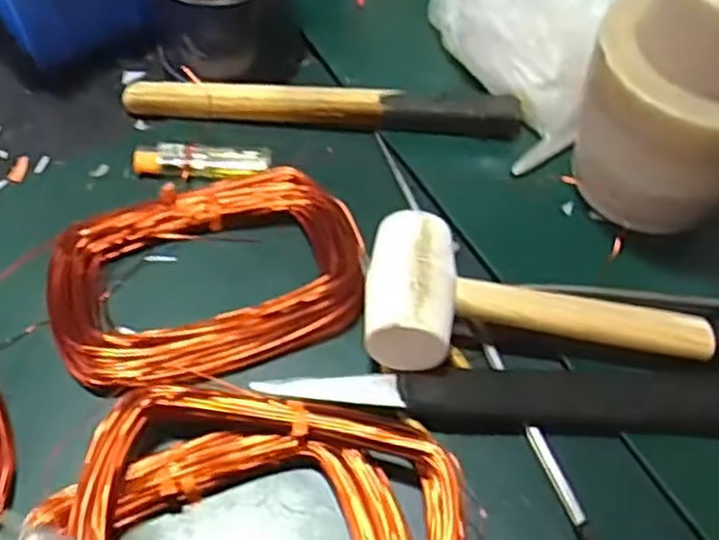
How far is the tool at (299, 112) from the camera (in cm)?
48.5
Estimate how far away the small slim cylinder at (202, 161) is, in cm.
47.5
